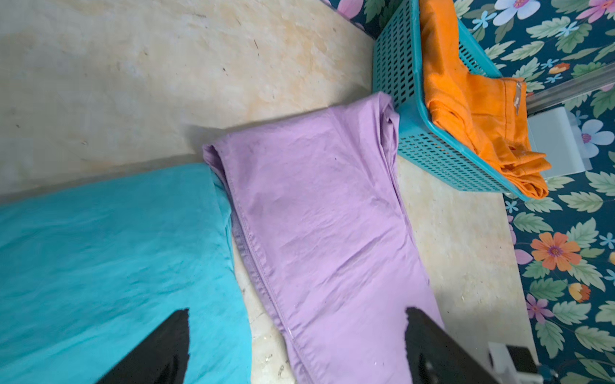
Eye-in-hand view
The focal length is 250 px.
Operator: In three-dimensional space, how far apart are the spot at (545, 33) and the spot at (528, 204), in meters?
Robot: 0.40
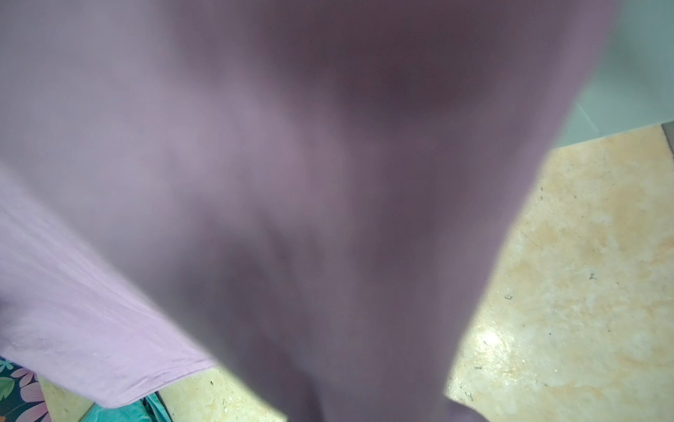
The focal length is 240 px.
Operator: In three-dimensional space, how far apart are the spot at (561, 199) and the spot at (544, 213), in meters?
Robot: 0.02
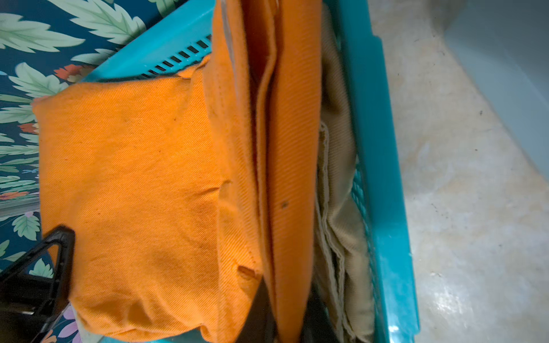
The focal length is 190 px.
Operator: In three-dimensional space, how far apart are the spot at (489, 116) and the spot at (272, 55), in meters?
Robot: 0.19
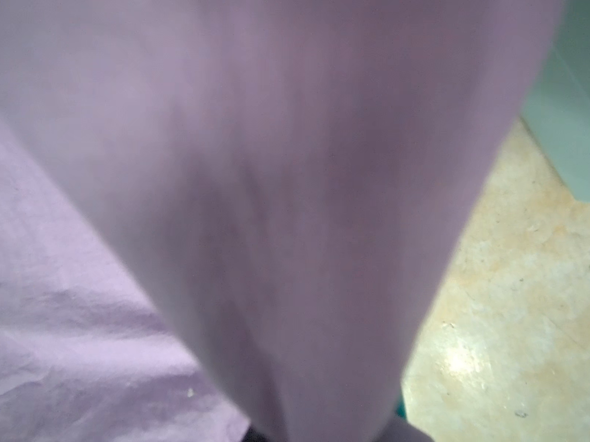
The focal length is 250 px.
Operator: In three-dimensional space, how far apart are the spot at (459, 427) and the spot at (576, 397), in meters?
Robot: 0.08
